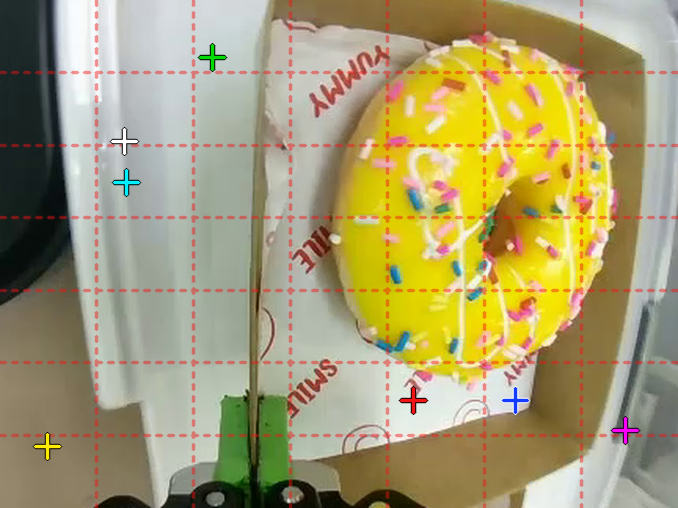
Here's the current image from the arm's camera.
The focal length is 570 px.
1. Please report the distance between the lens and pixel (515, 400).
Approx. 8.0 inches
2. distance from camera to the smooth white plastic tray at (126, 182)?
Approx. 6.9 inches
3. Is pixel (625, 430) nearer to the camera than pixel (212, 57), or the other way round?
Pixel (212, 57)
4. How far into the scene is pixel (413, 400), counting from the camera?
Approx. 7.0 inches
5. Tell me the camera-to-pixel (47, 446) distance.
Approx. 7.8 inches
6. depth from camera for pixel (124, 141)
Approx. 6.8 inches
